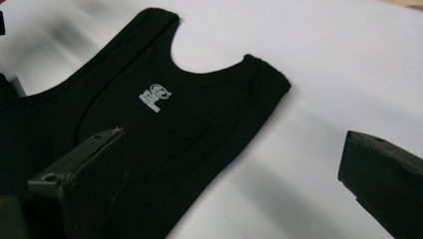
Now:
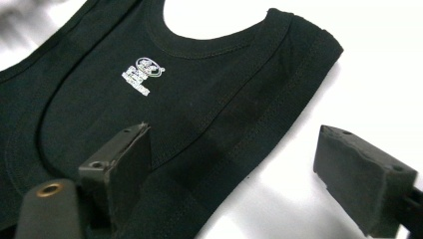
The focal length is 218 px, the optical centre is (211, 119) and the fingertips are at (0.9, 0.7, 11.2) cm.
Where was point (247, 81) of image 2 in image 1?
[228, 104]
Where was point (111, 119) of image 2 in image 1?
[130, 129]
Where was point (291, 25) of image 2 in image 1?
[259, 67]
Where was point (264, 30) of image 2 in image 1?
[241, 69]
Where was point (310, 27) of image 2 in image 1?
[271, 69]
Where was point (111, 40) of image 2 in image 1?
[131, 70]
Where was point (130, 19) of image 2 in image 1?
[145, 55]
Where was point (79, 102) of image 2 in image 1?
[106, 115]
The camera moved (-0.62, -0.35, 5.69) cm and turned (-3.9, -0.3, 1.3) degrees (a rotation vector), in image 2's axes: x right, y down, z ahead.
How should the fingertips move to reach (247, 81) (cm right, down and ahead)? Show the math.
Same point in image 1: (228, 104)
Lens distortion: small
With the camera's turn undone = (228, 104) rotated by (3.9, 0.3, -1.3) degrees = (229, 89)
Disparity in x = 229 − 247 = -18 px
Pixels from centre = 229 − 211 = 18 px
Depth = (focal length × move right − pixels from centre × move ahead) ÷ disparity = (218 × (-0.62) − 18 × 5.69) ÷ (-18) = (-135.16 − 102.42) ÷ (-18) = -237.58 ÷ (-18) = 13.2 cm
Right of the camera = (x − centre x) × depth ÷ focal length = (247 − 211) × 13.2 ÷ 218 = 2.2 cm
Down from the camera = (y − centre y) × depth ÷ focal length = (81 − 119) × 13.2 ÷ 218 = -2.3 cm
Offset = (right, down, depth) − fingertips = (2.2, -2.3, 13.2) − (0.9, 0.7, 11.2) = (1.3, -3.0, 2.0) cm
Would closing now pinch that exact spot? no
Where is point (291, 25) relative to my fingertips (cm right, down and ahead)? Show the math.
Same point in image 1: (259, 67)
Lens distortion: small
With the camera's turn undone = (259, 67) rotated by (3.9, 0.3, -1.3) degrees = (260, 50)
Disparity in x = 260 − 291 = -31 px
Pixels from centre = 260 − 211 = 49 px
Depth = (focal length × move right − pixels from centre × move ahead) ÷ disparity = (218 × (-0.62) − 49 × 5.69) ÷ (-31) = (-135.16 − 278.81) ÷ (-31) = -413.97 ÷ (-31) = 13.4 cm
Right of the camera = (x − centre x) × depth ÷ focal length = (291 − 211) × 13.4 ÷ 218 = 4.9 cm
Down from the camera = (y − centre y) × depth ÷ focal length = (25 − 119) × 13.4 ÷ 218 = -5.8 cm
Offset = (right, down, depth) − fingertips = (4.9, -5.8, 13.4) − (0.9, 0.7, 11.2) = (4.0, -6.5, 2.2) cm
Would closing now pinch that exact spot? no
